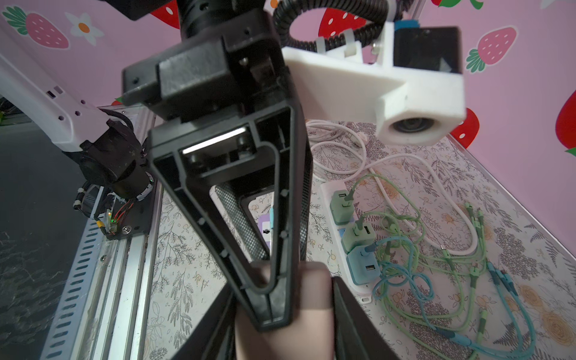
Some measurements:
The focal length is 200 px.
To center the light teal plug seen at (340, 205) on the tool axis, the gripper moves 8.9 centimeters right and 9.8 centimeters down.
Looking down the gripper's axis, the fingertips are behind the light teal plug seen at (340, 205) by 21.3 centimeters.
